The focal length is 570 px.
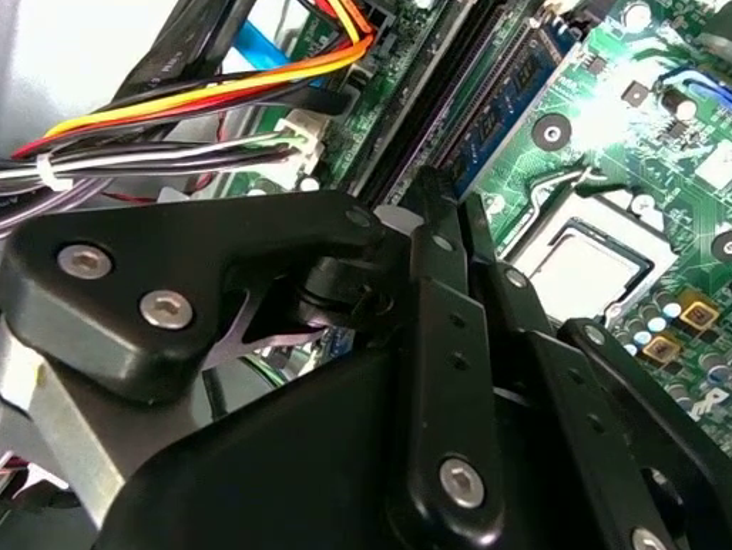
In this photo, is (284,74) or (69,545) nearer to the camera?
(284,74)

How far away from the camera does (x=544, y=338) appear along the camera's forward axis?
10.5cm

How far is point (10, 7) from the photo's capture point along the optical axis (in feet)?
0.618

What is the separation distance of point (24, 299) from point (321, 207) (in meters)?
0.057

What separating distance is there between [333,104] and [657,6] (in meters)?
0.093

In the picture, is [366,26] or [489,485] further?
[366,26]

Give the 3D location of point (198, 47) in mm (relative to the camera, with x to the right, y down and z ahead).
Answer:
(-36, -49, 121)

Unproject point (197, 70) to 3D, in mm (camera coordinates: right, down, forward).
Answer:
(-37, -45, 125)

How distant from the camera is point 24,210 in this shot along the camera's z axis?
143 millimetres

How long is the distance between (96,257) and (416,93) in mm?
94

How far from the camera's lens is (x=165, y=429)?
74 mm

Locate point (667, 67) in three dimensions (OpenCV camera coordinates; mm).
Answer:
(87, -60, 155)

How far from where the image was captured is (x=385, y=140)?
0.165 metres

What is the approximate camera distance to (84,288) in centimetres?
7.4

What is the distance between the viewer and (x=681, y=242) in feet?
0.606

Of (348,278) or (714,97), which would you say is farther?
(714,97)

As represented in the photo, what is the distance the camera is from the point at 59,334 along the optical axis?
7.3 cm

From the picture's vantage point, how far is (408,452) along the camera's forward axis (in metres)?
0.069

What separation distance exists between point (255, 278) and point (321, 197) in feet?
0.081

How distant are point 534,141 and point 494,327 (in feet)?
0.264

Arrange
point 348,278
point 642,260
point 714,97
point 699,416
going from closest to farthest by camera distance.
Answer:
point 348,278 → point 714,97 → point 642,260 → point 699,416

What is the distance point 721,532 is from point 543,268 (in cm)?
11.3

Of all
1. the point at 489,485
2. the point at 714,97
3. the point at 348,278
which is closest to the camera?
the point at 489,485
